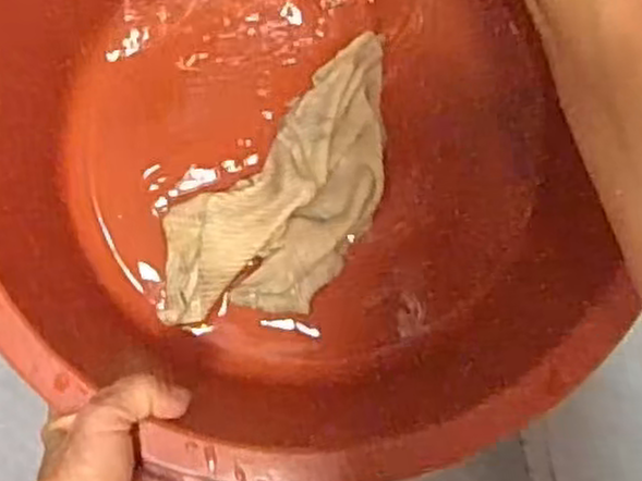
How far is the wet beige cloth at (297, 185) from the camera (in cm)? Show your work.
Opposite edges: (381, 37), (162, 320)
Real span ≈ 22.3 cm
Span in the image = √((381 - 162)² + (320 - 37)²) = 358 px
Focal length ≈ 830 px
Distance = focal length × real span / span in the image = 830 × 22.3 / 358 = 51.7 cm
